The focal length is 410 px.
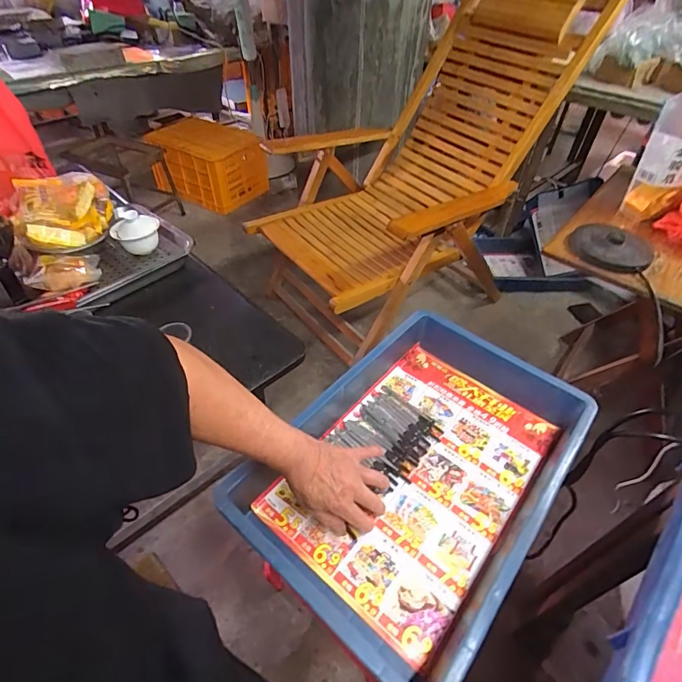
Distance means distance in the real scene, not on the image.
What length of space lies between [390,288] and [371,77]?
70.5 cm

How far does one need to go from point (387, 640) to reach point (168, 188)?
1814 mm

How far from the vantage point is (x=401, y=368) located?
680 millimetres

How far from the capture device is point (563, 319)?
4.682ft

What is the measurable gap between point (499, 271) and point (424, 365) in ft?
3.74

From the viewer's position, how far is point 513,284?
4.960 ft

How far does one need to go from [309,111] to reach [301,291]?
1.988 feet

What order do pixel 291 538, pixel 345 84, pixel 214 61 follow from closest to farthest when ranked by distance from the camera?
pixel 291 538 < pixel 345 84 < pixel 214 61

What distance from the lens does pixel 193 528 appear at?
944mm

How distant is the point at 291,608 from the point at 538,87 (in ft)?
4.62

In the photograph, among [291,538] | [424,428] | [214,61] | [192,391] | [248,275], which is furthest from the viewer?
[214,61]

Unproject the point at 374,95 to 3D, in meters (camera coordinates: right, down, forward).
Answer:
(0.109, -0.795, 1.335)

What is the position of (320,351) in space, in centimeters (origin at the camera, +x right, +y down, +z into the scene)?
(-6.8, 3.5, 134.7)

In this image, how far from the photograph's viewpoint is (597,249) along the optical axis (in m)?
0.77

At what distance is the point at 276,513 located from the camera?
0.51 meters

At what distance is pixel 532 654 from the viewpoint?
2.453 ft

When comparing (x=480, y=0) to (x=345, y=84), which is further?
(x=345, y=84)

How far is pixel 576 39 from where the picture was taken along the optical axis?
99.1 centimetres

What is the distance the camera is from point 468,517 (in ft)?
1.68

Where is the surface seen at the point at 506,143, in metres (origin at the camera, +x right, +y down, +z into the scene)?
(0.470, -0.563, 1.170)

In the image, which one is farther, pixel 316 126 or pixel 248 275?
pixel 248 275

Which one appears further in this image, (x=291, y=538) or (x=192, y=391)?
(x=291, y=538)

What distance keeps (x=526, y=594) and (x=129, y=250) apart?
1022 millimetres
